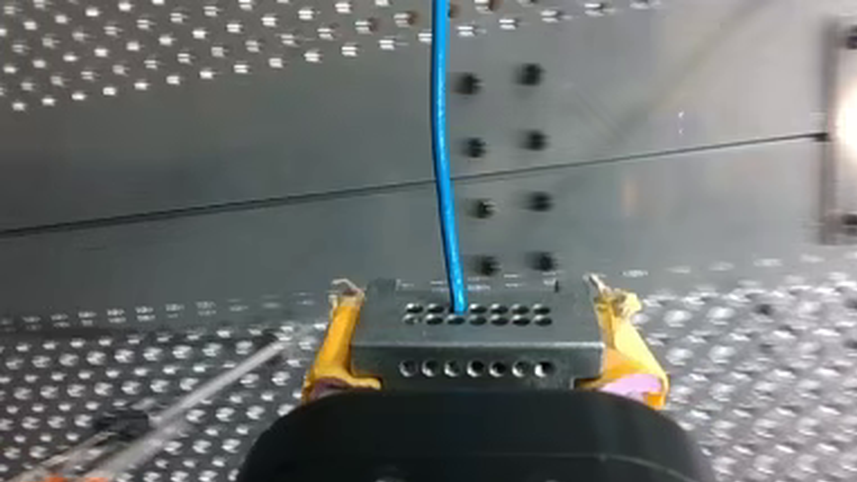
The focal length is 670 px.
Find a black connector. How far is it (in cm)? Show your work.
Pixel: (473, 347)
Edge pixels: (353, 337), (598, 331)
Apparent size = √((598 − 353)² + (337 − 331)²) = 245 px
Physical size ≈ 4.1 cm
Depth = focal length × physical size / apparent size = 670 × 4.1 / 245 = 11.2 cm
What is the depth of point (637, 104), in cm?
31.5
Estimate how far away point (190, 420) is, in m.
0.407
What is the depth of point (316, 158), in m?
0.353
